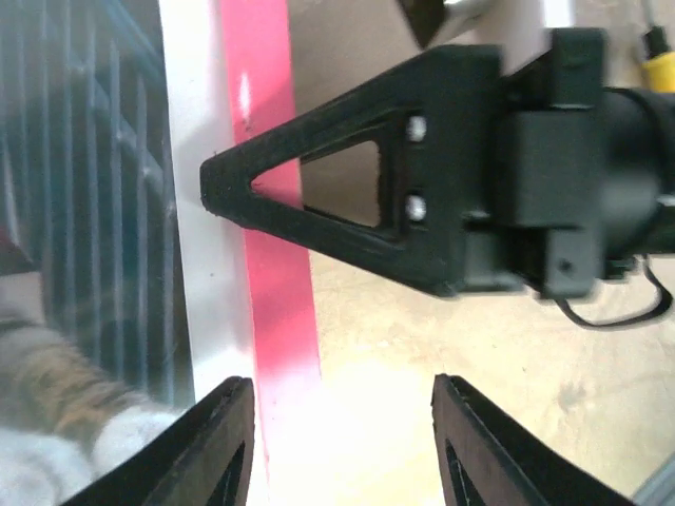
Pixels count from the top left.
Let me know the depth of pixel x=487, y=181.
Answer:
4.0 in
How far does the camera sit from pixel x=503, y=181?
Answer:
3.9 in
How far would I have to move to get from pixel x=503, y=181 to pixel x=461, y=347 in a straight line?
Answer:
5.3 in
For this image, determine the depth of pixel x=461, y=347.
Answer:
8.5 in
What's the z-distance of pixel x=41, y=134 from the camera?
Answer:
5.5 in
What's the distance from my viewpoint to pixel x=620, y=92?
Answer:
4.8 in
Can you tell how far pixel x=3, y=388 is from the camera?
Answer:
5.2 in
